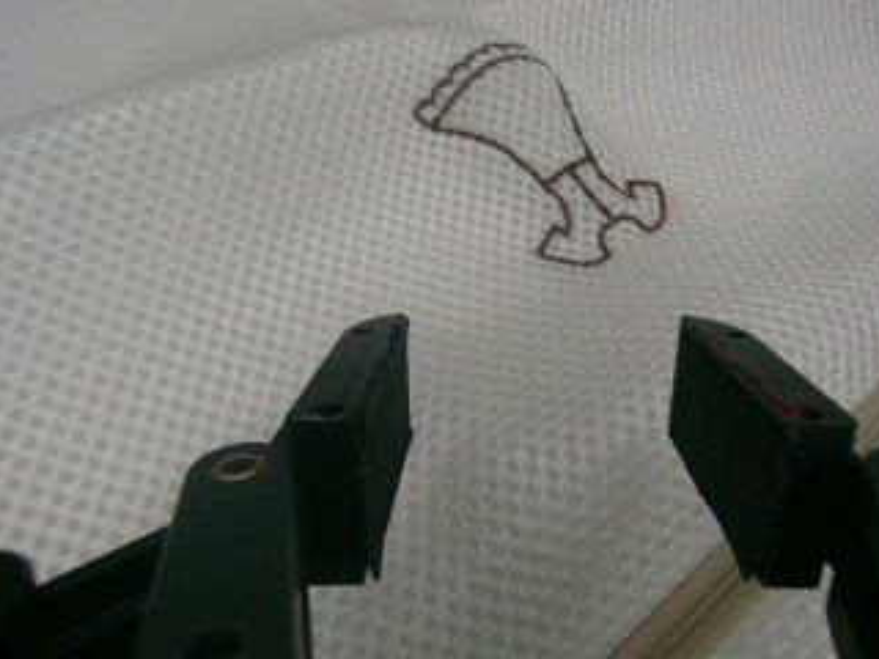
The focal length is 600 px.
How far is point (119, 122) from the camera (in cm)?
15.0
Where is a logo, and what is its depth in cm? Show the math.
Pixel: (495, 102)
Edges: (455, 66), (608, 231)
Span in the image = sqrt((608 - 455)^2 + (231 - 66)^2) = 225 px
Actual span: about 6.9 cm
Depth = focal length * actual span / span in the image = 600 * 6.9 / 225 = 18.4 cm
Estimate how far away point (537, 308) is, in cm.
16.3
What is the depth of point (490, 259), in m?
0.167
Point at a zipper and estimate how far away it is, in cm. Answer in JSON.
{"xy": [699, 621], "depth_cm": 10.7}
